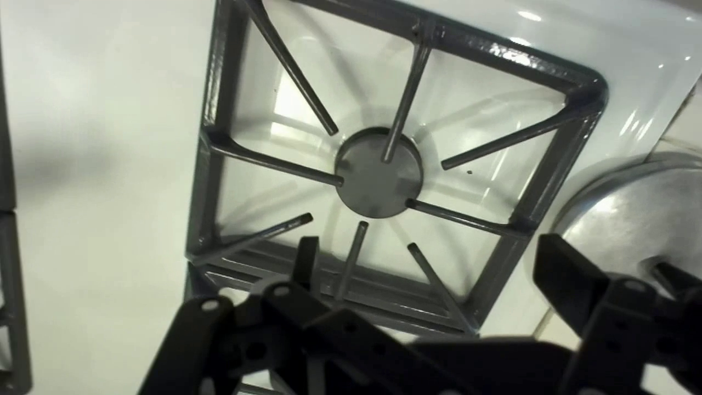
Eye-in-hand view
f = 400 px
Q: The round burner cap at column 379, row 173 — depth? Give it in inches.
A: 11.7 in
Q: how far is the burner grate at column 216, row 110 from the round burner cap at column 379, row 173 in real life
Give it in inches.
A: 4.9 in
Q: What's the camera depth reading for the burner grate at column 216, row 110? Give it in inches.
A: 11.3 in
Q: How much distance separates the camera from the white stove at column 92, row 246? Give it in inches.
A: 13.8 in
